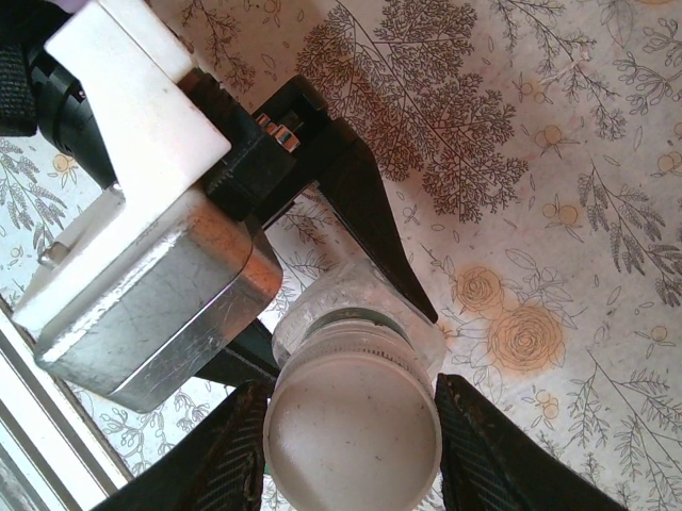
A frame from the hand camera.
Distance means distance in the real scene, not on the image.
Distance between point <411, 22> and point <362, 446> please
They're about 23.7 cm apart.
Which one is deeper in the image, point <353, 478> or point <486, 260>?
Point <486, 260> is further away.
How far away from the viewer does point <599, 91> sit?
It's roughly 23.5 cm from the lens.
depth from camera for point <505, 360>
Point <505, 360> sits about 25.1 cm away.
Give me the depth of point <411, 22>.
Close to 24.0 cm.
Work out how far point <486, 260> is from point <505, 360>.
Just about 6.2 cm.
